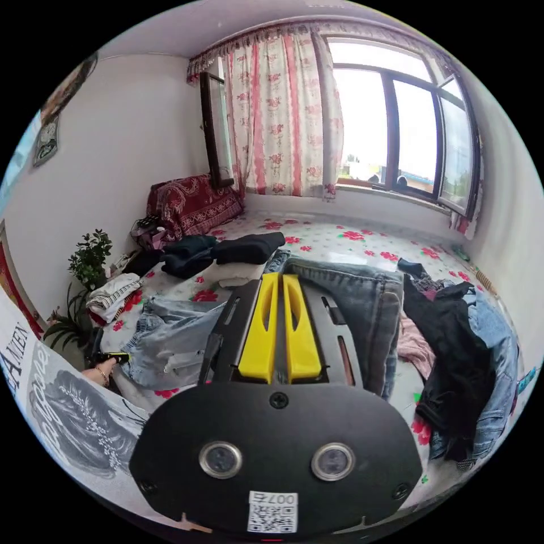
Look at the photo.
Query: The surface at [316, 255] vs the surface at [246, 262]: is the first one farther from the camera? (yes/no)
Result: Yes.
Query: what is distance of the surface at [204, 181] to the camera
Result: About 1.47 meters.
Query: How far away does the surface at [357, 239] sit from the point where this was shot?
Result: About 1.28 meters.
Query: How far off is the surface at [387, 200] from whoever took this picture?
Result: About 1.31 meters.
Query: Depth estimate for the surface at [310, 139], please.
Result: About 1.20 meters.
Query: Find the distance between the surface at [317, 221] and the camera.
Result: About 1.63 meters.
